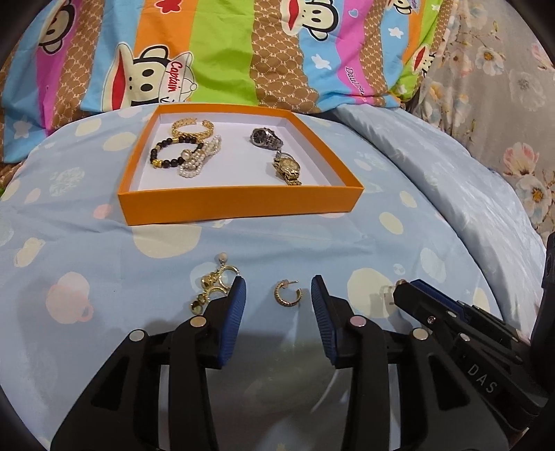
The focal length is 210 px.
Locate a gold dangle earring with one point. Answer in JSON.
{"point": [212, 288]}
Give the pixel coordinates of the blue bedsheet. Answer in JSON.
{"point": [278, 243]}
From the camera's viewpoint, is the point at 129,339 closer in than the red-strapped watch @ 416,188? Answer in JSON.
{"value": null}
Locate a gold watch and estimate the distance from the camera (millimeters). Answer in JSON.
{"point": [287, 168], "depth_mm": 214}
From where the camera stands, is the point at 270,224 or the silver watch @ 267,138 closer? Answer in JSON.
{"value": "point at 270,224"}
